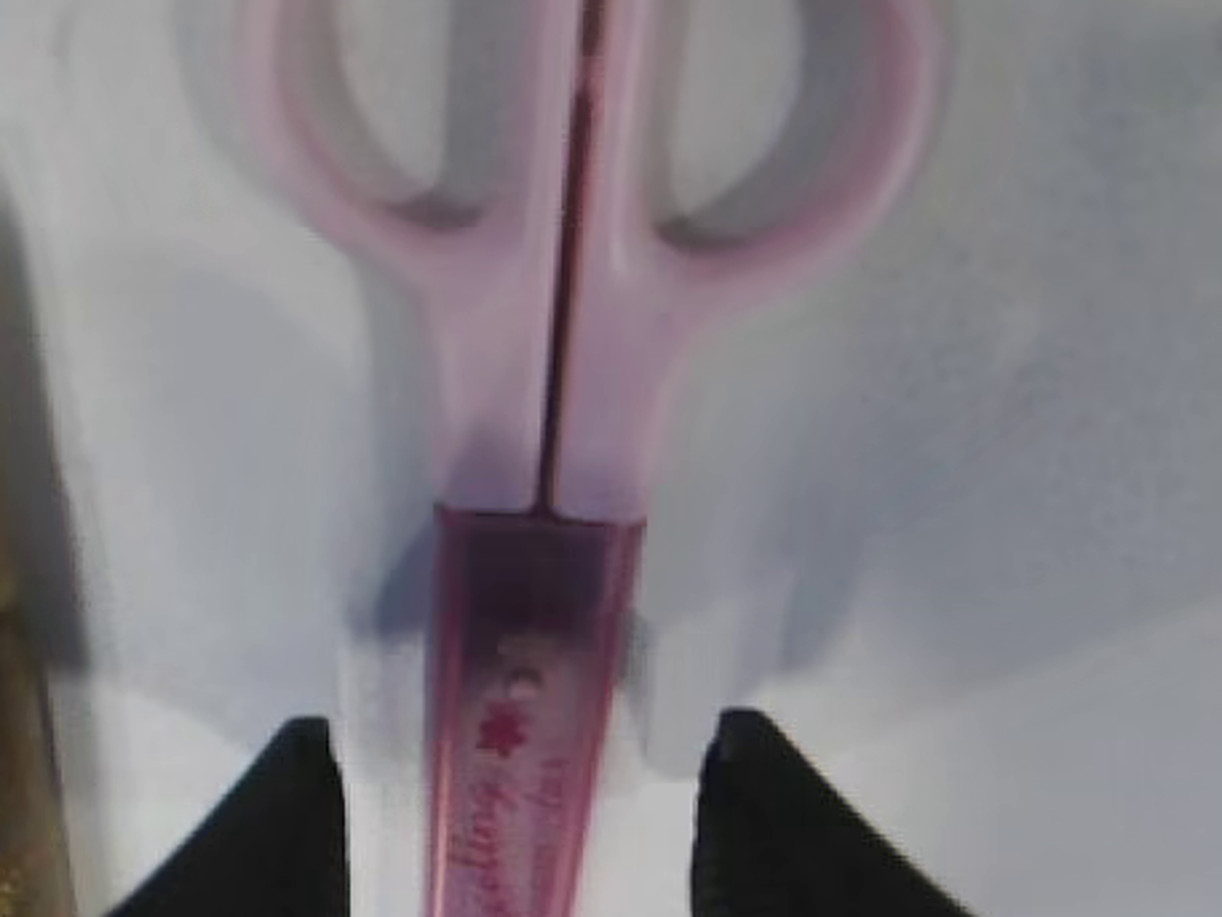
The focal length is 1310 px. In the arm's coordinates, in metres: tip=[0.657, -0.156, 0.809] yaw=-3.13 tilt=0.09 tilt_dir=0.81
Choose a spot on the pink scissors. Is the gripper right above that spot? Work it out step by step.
Pink scissors: at (557, 530)
Spot straight below the gripper: (512, 743)
Error right in the picture ≈ 0.004 m
Error up in the picture ≈ 0.022 m
Picture right, in the arm's axes = (cos(yaw), sin(yaw)) = (cos(-3.13), sin(-3.13)) = (-1.000, -0.012)
Picture up, in the arm's axes = (-sin(yaw), cos(yaw)) = (0.012, -1.000)
Move = error right · picture right + error up · picture up = 0.004 · (-1.000, -0.012) + 0.022 · (0.012, -1.000) = (-0.004, -0.022) m
Target = tip + move = (0.657, -0.156) + (-0.004, -0.022) = (0.653, -0.178) m
Length of the move = √((-0.004)² + (-0.022)²) = 0.022 m
Lined up (within 0.02 m)? 0.022 ≥ 0.02, so no
